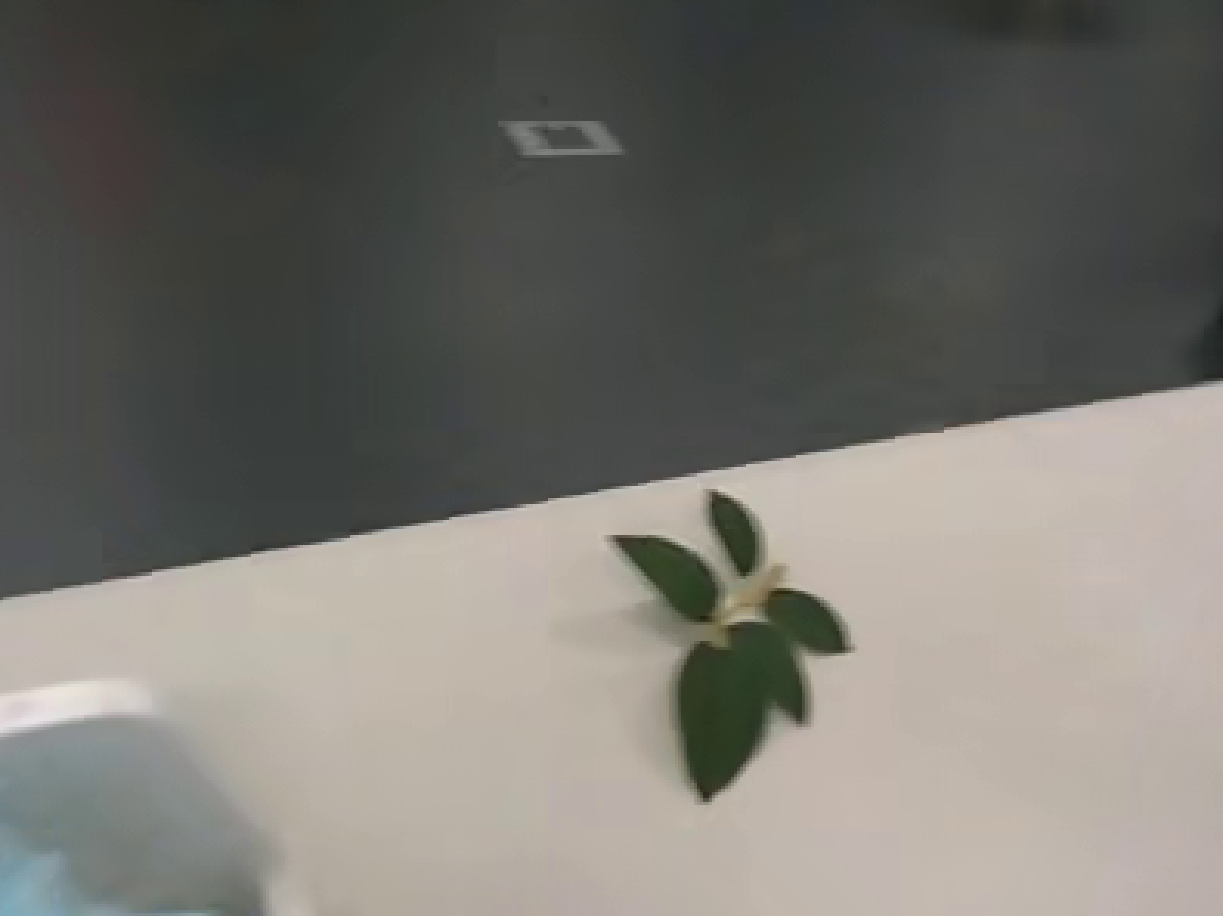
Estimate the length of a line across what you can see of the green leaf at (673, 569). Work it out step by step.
Physical size ≈ 4.7 cm
Edges: (640, 536), (714, 610)
Size in pixels = √((714 - 640)² + (610 - 536)²) = 105 px
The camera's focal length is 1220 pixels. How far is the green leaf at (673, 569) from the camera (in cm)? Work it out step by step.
Distance from the camera = focal length × physical size / size in pixels = 1220 × 4.7 / 105 = 54.6 cm
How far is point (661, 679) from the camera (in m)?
0.530
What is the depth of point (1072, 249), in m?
2.639
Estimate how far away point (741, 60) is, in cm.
303.1
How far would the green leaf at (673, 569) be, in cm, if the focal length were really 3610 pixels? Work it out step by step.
Distance from the camera = focal length × physical size / size in pixels = 3610 × 4.7 / 105 = 161.6 cm
